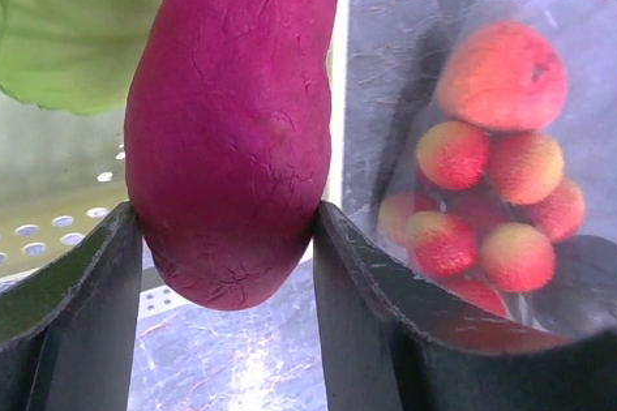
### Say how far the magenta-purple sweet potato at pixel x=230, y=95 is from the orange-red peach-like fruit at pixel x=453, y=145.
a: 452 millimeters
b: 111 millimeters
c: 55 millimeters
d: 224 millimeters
d: 224 millimeters

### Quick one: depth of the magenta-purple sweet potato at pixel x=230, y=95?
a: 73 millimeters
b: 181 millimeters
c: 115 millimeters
c: 115 millimeters

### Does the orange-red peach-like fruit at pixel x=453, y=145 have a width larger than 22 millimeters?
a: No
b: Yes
b: Yes

